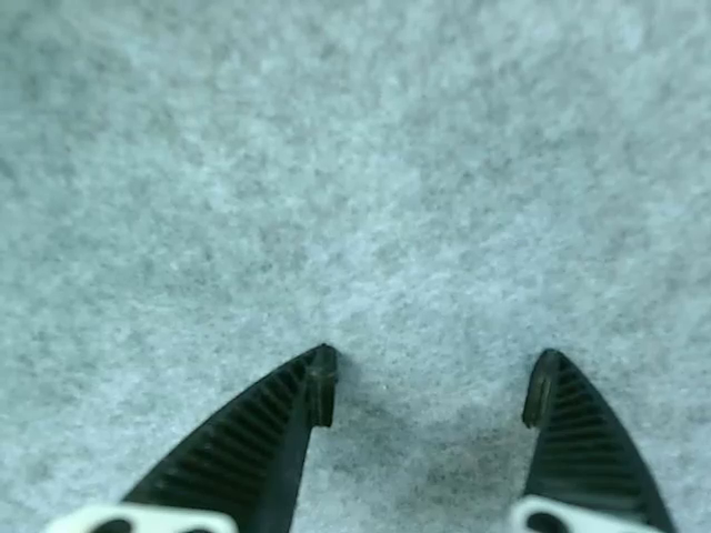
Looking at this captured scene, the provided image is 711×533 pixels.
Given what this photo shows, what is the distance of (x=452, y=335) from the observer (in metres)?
0.113

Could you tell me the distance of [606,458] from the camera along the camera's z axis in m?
0.085

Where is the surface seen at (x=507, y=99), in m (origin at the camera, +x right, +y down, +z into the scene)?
(0.025, -0.030, 0.090)

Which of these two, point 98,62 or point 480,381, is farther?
point 480,381

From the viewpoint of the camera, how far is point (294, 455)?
9.6 centimetres

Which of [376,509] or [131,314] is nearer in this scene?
[131,314]

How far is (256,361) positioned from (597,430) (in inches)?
2.83

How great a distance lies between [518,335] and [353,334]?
3.7 cm

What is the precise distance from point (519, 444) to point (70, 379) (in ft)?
0.361

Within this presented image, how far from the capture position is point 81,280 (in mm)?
106

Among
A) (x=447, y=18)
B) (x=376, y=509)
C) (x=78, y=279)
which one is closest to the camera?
(x=447, y=18)

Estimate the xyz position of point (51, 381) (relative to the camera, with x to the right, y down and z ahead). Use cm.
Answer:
(-7.4, 2.7, 11.8)

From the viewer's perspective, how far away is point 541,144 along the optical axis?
3.67 inches

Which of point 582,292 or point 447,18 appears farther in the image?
point 582,292

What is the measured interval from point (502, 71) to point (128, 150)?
0.228ft

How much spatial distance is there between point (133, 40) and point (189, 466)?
7.2 centimetres

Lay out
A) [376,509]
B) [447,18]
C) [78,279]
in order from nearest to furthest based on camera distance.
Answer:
[447,18], [78,279], [376,509]

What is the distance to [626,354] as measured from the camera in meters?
0.115

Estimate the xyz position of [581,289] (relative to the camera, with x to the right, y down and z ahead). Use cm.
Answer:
(4.6, 0.5, 10.7)

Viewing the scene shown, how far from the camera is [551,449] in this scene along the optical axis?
8.8 centimetres

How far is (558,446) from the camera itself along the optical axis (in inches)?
3.48

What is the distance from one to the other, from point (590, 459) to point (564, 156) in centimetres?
5.4

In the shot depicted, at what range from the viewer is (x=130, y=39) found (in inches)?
3.37
